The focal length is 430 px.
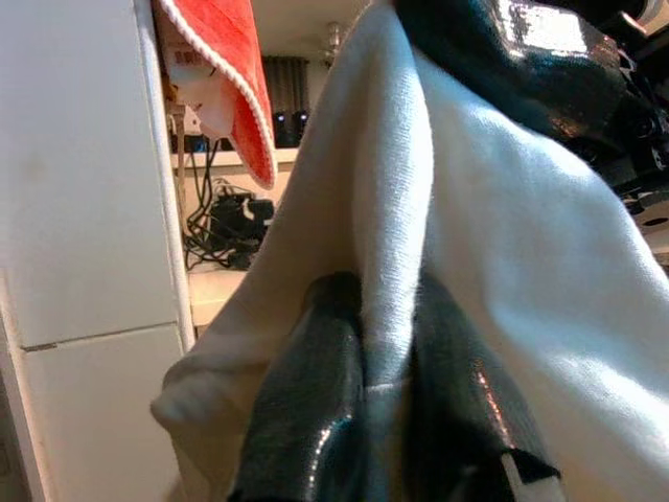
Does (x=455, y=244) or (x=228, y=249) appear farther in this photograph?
(x=228, y=249)

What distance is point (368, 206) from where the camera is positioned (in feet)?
0.241

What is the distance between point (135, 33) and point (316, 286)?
1.123 feet

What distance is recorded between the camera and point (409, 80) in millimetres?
74

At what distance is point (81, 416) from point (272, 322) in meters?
0.342

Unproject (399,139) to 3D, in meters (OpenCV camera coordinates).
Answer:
(0.011, -0.021, 0.074)

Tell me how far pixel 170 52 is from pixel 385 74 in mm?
386

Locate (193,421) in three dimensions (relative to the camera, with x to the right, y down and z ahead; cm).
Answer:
(-3.8, 4.3, 11.0)

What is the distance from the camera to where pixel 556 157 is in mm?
83

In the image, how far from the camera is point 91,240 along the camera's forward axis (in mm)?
337

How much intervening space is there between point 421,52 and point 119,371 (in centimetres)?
37.2

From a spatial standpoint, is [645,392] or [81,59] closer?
[645,392]

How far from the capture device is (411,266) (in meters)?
0.070

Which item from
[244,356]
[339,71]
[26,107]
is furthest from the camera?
[26,107]

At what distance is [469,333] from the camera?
6.9cm

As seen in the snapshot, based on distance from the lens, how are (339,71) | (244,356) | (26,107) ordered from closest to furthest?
(339,71), (244,356), (26,107)

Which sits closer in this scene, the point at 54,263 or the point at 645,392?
the point at 645,392

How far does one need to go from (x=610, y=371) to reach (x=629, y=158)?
58 millimetres

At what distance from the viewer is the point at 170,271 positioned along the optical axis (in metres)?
0.364

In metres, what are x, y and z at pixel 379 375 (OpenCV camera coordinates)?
(0.006, 0.018, 0.062)

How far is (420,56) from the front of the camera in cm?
8.2

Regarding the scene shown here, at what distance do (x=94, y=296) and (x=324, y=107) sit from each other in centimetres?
33.4

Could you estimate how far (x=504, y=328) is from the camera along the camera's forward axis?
0.271ft
